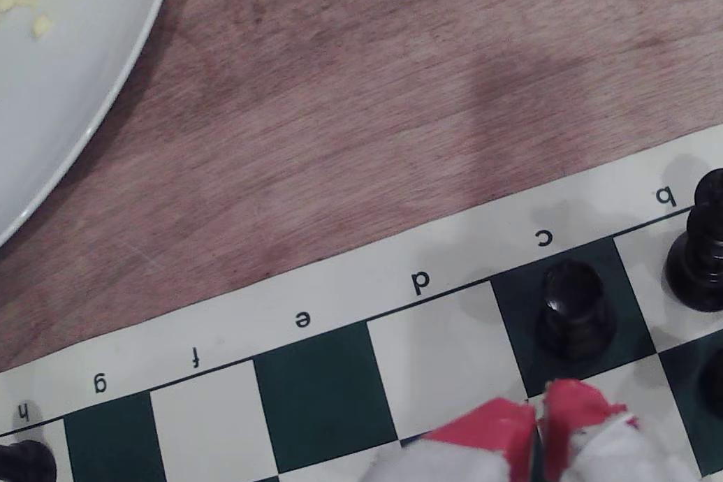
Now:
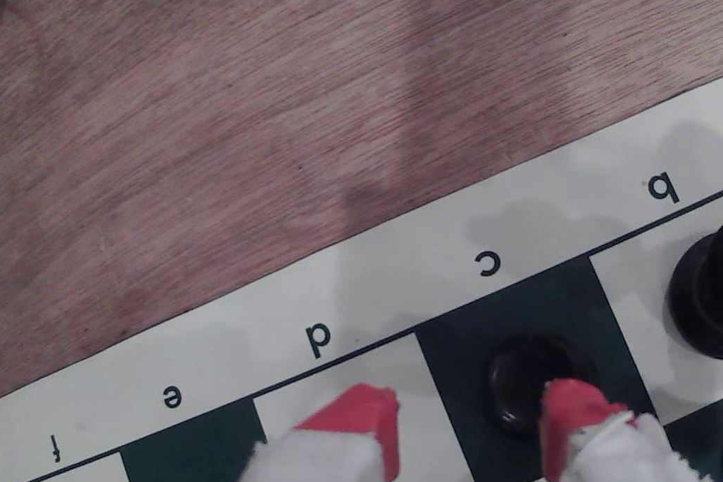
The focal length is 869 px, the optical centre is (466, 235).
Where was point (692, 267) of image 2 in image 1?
[681, 245]
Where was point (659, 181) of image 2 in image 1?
[663, 192]
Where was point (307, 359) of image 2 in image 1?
[411, 295]
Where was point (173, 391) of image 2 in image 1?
[304, 315]
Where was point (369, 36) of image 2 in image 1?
[470, 85]
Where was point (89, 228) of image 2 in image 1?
[245, 199]
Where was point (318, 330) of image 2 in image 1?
[420, 276]
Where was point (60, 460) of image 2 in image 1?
[198, 366]
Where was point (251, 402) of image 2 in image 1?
[365, 324]
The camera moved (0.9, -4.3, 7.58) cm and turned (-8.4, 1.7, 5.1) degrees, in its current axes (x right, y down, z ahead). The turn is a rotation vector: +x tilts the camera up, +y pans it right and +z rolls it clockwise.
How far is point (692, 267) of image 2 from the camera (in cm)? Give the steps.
In image 1: (681, 245)
Lens distortion: too large to triangulate
Depth ≈ 15.8 cm
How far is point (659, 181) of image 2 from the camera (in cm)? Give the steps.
In image 1: (663, 192)
Lens distortion: small
Corrected for the turn = (663, 192) rotated by (8.4, -1.7, -5.1) degrees = (629, 47)
Parallax in y = 47 − 181 = -134 px
Pixels from centre = 47 − 235 = -188 px
Depth = (focal length × move down − pixels from centre × move ahead) / parallax = (869 × (-4.3) − (-188) × 7.58) / (-134) = (-3736.7 − (-1425.04)) / (-134) = -2311.66 / (-134) = 17.3 cm
